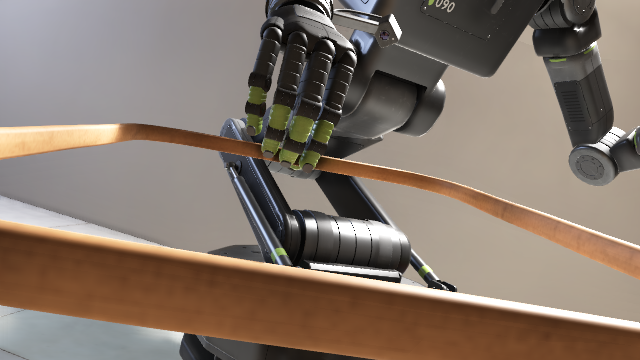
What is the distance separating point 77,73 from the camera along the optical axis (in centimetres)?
210.3

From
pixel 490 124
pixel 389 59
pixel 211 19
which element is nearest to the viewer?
pixel 389 59

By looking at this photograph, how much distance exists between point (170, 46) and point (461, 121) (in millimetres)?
1101

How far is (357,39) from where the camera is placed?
36.98 inches

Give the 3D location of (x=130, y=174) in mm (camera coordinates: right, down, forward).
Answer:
(-726, -21, 2039)

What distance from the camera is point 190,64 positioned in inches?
77.83

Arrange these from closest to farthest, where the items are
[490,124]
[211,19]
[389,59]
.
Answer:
[389,59] < [490,124] < [211,19]

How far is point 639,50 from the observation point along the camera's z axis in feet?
5.239

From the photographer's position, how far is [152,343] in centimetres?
113.4

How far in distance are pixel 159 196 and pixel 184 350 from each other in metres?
1.184

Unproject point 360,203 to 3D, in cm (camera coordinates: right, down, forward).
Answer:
(9.0, 5.2, 118.7)

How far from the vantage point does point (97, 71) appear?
6.821 feet

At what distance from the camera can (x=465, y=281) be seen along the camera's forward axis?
1721mm

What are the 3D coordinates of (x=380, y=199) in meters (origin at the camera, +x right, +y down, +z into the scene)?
(0.204, 0.066, 1.793)

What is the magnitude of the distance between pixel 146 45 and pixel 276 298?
212.0 cm

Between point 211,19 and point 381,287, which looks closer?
point 381,287

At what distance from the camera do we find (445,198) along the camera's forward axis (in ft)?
5.704

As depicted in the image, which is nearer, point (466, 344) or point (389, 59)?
point (466, 344)

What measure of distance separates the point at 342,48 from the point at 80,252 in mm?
358

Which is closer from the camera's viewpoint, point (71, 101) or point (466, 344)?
point (466, 344)

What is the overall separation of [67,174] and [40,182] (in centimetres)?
13.2

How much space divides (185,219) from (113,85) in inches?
23.60

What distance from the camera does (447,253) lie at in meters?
1.736
